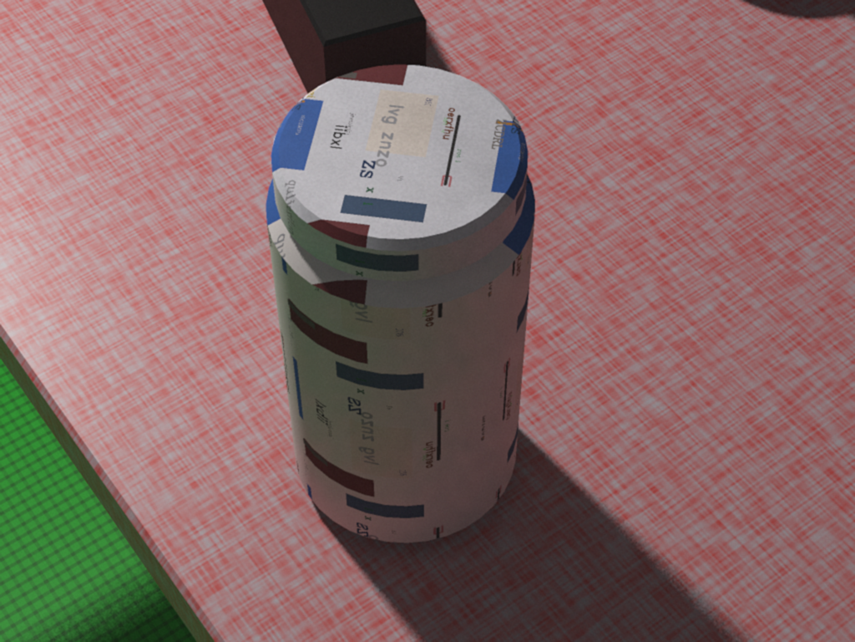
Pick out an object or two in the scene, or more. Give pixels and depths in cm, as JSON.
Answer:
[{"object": "jar", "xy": [402, 296], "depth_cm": 38.1}]

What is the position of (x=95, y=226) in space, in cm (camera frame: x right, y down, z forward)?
(-11.7, -3.3, 55.5)

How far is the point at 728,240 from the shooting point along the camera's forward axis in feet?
1.807

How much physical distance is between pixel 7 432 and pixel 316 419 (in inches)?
36.53

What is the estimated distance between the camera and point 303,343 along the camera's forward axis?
0.411 meters

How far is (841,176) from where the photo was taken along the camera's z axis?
1.869 ft

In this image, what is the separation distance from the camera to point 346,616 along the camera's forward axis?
0.461m

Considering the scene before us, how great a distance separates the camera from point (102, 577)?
122.1 cm

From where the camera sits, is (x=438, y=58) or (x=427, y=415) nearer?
(x=427, y=415)

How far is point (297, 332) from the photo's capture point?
0.410 meters

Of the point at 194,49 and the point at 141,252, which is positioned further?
the point at 194,49

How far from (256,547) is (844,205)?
0.244 m

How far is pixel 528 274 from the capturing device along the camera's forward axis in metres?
0.413

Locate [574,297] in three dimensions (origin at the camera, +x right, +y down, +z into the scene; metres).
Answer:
(0.050, -0.008, 0.535)

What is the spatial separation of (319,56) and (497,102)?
0.172 meters

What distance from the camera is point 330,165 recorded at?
38.3 cm

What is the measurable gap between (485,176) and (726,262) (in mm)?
187

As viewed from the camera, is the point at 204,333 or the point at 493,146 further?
the point at 204,333
